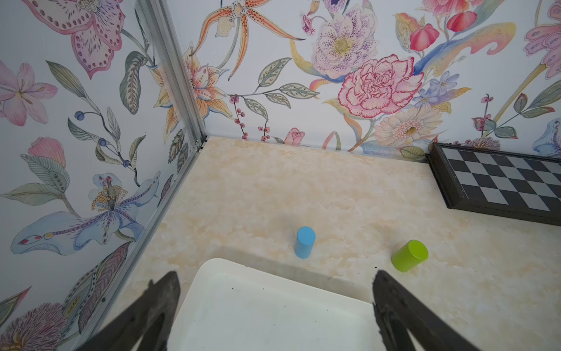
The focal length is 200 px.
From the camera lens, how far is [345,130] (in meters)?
0.50

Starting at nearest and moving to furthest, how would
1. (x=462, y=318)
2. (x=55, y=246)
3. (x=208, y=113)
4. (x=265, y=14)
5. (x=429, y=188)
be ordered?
1. (x=55, y=246)
2. (x=462, y=318)
3. (x=265, y=14)
4. (x=429, y=188)
5. (x=208, y=113)

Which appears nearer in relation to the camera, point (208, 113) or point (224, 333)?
point (224, 333)

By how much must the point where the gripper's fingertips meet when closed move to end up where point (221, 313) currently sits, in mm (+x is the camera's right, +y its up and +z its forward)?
(-84, -146, 195)

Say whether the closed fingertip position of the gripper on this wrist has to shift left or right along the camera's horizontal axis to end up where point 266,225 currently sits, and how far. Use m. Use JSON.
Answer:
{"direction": "left", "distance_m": 0.023}

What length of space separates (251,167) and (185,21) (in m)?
0.31

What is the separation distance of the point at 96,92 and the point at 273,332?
0.42 metres

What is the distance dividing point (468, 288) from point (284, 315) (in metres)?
0.30

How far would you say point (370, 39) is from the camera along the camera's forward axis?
36.5 centimetres

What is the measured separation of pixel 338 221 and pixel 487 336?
0.805 feet

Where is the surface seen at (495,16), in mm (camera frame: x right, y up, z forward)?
(350, 232, 315)

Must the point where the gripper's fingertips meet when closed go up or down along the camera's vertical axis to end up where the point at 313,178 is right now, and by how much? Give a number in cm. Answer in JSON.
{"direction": "up", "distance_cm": 3.5}

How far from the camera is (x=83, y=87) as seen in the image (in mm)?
278

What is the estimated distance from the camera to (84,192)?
0.30 meters

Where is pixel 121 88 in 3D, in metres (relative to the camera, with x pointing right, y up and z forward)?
(-0.268, 0.133, 0.337)

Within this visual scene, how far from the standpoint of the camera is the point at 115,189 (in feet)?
1.15

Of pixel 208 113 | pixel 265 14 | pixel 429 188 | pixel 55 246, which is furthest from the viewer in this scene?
pixel 208 113

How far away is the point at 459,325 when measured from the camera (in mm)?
287

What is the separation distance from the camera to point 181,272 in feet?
1.07

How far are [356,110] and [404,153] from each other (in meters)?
0.19

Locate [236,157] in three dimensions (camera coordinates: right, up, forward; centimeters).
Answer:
(-10.5, 3.3, 50.3)

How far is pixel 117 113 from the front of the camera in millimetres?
334

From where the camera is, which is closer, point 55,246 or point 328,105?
point 55,246

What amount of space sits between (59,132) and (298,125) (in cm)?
43.3

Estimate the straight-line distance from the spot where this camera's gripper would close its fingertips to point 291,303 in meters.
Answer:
0.25

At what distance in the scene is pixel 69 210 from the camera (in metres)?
0.28

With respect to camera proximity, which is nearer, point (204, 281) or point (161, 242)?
point (204, 281)
